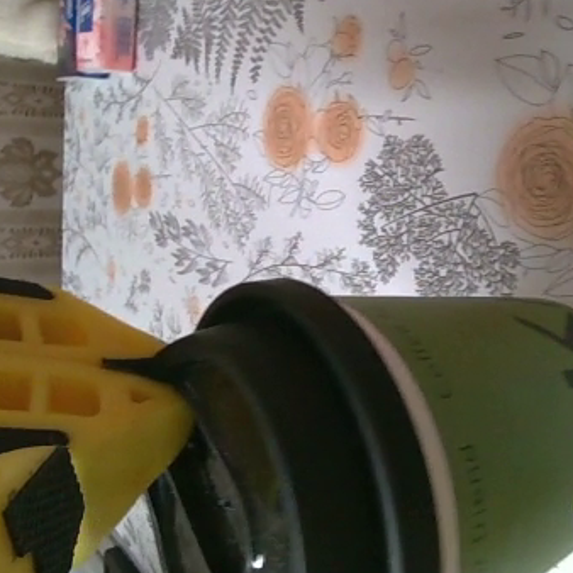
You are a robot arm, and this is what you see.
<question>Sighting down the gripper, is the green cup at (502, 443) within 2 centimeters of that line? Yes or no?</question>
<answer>No.</answer>
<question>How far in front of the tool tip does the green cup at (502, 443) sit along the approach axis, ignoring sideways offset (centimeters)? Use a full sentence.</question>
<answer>In the gripper's forward direction, the gap from the tips to the green cup at (502, 443) measures 2.4 centimeters.</answer>
